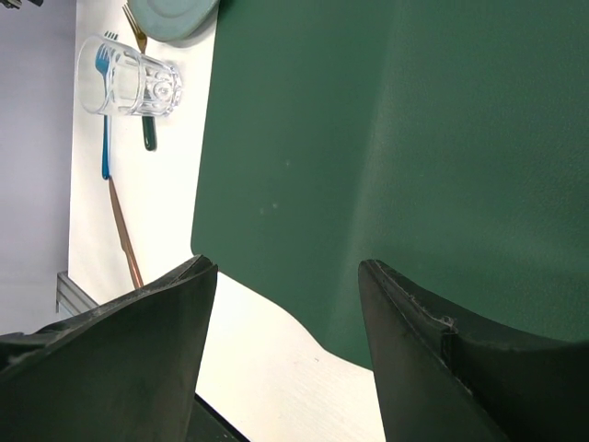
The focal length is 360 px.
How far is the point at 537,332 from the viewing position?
23.2cm

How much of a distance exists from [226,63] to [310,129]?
0.432ft

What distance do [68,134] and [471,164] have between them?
2.283 feet

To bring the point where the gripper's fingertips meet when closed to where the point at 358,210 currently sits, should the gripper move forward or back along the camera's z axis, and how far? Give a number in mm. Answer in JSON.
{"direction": "forward", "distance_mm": 147}

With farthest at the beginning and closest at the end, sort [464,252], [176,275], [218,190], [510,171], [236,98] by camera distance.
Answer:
[218,190] > [236,98] > [464,252] > [510,171] > [176,275]

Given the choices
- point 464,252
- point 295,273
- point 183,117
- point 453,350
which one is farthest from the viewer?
point 183,117

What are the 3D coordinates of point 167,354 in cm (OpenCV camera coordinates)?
(-3.4, 3.4, 9.5)

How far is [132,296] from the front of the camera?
0.314 ft

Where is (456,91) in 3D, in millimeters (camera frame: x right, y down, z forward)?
(108, -90, 245)

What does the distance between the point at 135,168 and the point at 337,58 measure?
0.335 metres

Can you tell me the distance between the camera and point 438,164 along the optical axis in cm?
25.6

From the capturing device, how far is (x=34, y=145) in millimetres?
626

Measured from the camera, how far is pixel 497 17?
22.7 centimetres

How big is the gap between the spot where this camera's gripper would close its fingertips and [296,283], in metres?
0.198

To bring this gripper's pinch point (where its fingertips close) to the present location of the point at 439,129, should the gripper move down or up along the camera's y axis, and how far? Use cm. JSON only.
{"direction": "up", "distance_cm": 8.5}

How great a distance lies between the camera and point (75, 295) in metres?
0.663

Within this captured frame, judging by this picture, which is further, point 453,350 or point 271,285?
point 271,285

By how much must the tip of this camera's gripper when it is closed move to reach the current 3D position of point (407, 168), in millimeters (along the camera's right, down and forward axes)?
(84, -59, 120)

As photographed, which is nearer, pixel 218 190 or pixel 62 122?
pixel 218 190

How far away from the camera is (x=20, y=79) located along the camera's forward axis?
1.909 ft

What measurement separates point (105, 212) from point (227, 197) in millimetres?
289

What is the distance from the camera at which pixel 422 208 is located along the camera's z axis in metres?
0.265

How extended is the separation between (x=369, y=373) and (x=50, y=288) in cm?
69.9

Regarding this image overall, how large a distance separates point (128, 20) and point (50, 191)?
0.373 metres

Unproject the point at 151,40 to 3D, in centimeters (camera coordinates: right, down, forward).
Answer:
(-18.5, -23.2, 45.4)

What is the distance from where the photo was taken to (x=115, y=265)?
56.2 cm
